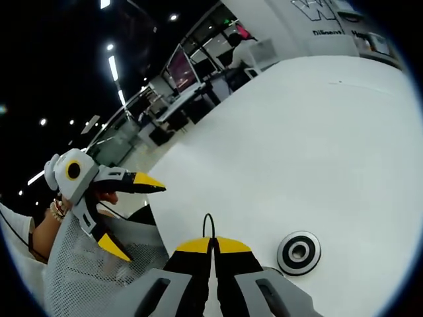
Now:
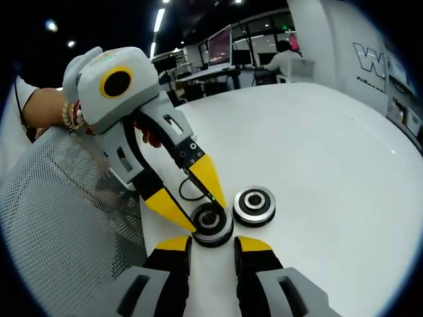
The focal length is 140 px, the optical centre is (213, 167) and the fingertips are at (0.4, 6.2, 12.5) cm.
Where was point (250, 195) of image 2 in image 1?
[293, 247]
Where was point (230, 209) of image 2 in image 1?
[276, 268]
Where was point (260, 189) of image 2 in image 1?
[299, 235]
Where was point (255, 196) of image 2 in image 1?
[298, 247]
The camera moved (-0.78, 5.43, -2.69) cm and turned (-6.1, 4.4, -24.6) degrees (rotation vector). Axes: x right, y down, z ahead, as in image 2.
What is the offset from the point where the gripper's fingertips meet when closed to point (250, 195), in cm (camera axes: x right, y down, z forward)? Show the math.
In image 1: (293, 247)
Lens distortion: too large to triangulate
Depth by eye ≈ 13.4 cm
Right of the camera ≈ 3.7 cm
Down from the camera ≈ 2.7 cm
Offset = (right, down, depth) - fingertips = (3.7, 2.7, 13.4) - (0.4, 6.2, 12.5) = (3.3, -3.5, 0.9) cm
Between the fingers? no
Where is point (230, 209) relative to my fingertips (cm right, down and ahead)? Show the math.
In image 1: (276, 268)
Lens distortion: too large to triangulate
Depth by eye ≈ 15.0 cm
Right of the camera = (x - centre x) · depth / focal length = (230 - 213) · 15.0 / 140 = 1.8 cm
Down from the camera = (y - centre y) · depth / focal length = (209 - 167) · 15.0 / 140 = 4.5 cm
Offset = (right, down, depth) - fingertips = (1.8, 4.5, 15.0) - (0.4, 6.2, 12.5) = (1.4, -1.7, 2.5) cm
Between the fingers? no
